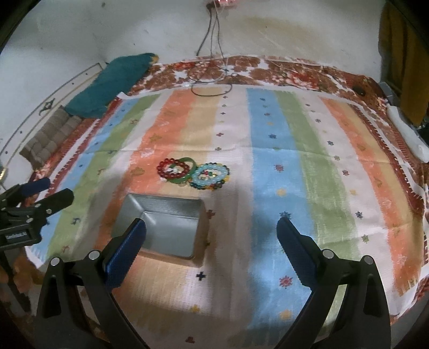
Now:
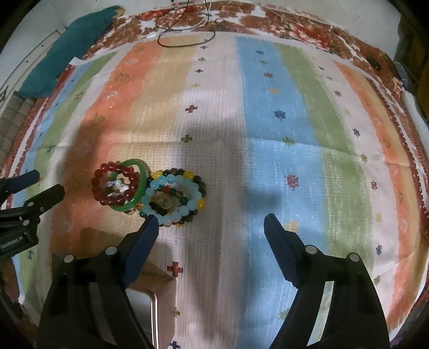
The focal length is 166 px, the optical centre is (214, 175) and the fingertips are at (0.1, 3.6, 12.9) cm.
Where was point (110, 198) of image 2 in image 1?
[172, 174]
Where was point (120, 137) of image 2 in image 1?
[175, 147]
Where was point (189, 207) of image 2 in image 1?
[220, 178]
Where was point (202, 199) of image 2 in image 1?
[227, 175]
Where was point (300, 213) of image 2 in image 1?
[286, 185]
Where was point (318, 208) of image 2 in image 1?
[299, 183]
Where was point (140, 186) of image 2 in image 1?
[192, 168]
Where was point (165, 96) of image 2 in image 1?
[203, 127]
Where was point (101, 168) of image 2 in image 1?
[165, 161]
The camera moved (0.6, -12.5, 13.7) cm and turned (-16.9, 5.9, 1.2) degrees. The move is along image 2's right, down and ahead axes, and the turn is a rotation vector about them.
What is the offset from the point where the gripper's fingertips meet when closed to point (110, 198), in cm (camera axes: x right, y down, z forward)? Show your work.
In image 1: (172, 174)
Lens distortion: too large to triangulate
Depth ≈ 17.7 cm
Right of the camera ≈ -12.9 cm
Down from the camera ≈ 2.9 cm
Offset = (right, down, depth) − fingertips = (-12.9, 2.9, 17.7) − (0.1, 3.6, 12.9) = (-13.0, -0.7, 4.8) cm
Would closing now pinch that exact spot? no
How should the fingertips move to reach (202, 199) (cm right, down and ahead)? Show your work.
In image 1: (227, 175)
Lens distortion: small
Without the rotation = (227, 175) rotated by (16.9, -5.9, -1.2) degrees = (209, 124)
Shift in y = 124 − 199 = -75 px
Pixels from centre = 124 − 175 = -51 px
Depth = (focal length × move down − pixels from centre × move ahead) ÷ shift = (166 × (-12.5) − (-51) × 13.7) ÷ (-75) = (-2075 − (-698.7)) ÷ (-75) = -1376.3 ÷ (-75) = 18.4 cm
Right of the camera = (x − centre x) × depth ÷ focal length = (202 − 214) × 18.4 ÷ 166 = -1.3 cm
Down from the camera = (y − centre y) × depth ÷ focal length = (199 − 175) × 18.4 ÷ 166 = 2.7 cm
Offset = (right, down, depth) − fingertips = (-1.3, 2.7, 18.4) − (0.1, 3.6, 12.9) = (-1.4, -0.9, 5.5) cm
Would closing now pinch that exact spot? no
